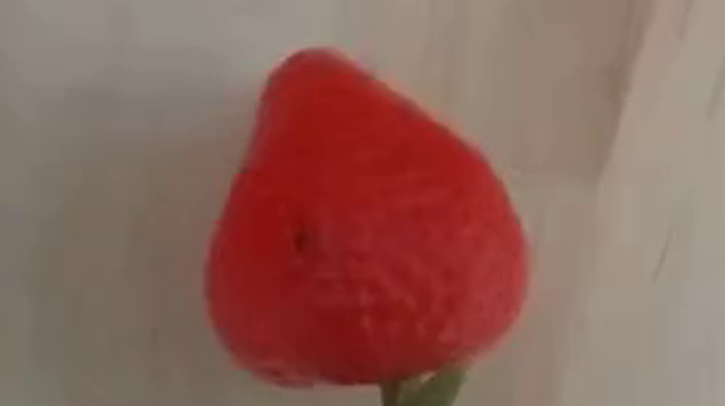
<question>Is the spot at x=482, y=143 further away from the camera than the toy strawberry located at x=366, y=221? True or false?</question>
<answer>True.</answer>
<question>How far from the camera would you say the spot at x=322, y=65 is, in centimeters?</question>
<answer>10.6</answer>
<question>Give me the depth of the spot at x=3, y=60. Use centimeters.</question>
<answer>11.1</answer>
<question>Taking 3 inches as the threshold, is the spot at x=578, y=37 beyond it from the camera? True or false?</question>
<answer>True.</answer>
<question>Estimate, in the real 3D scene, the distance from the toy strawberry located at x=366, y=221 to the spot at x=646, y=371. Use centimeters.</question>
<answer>6.9</answer>
